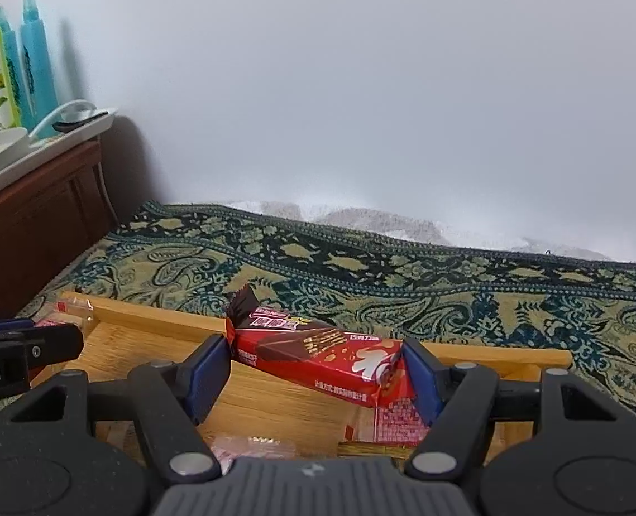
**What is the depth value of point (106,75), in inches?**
18.6

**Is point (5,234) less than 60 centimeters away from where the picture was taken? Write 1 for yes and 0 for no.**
1

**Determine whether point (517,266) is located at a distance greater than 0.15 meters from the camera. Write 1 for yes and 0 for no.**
1

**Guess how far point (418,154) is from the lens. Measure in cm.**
41.3

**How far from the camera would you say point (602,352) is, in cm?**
24.7

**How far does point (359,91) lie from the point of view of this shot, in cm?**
39.6

